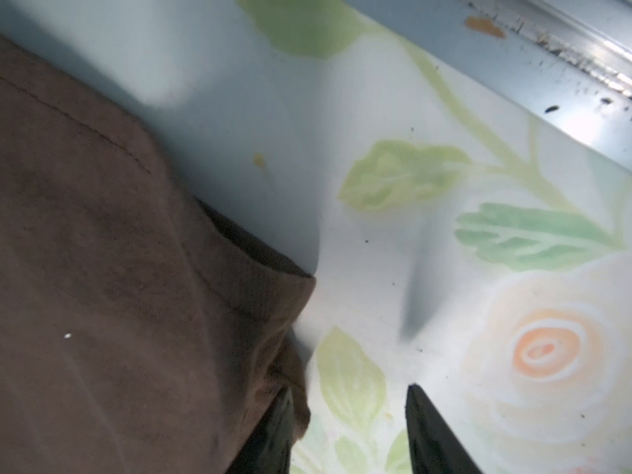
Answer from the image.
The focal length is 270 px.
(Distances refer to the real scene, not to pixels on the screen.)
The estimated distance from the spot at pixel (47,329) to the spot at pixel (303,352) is 12.6 cm.
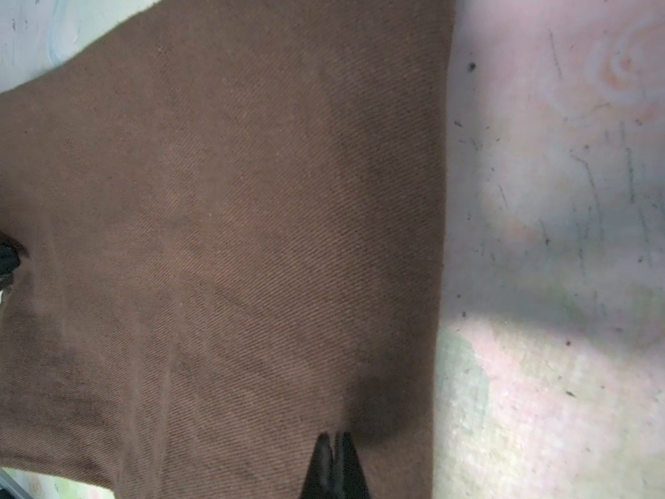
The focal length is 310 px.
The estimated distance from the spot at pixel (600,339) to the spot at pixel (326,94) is 12.9 cm.
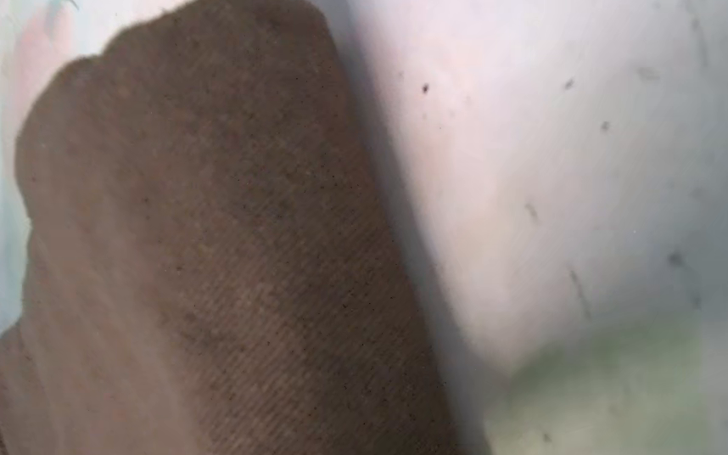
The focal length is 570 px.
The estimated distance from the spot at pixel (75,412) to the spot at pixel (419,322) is 13.1 cm.
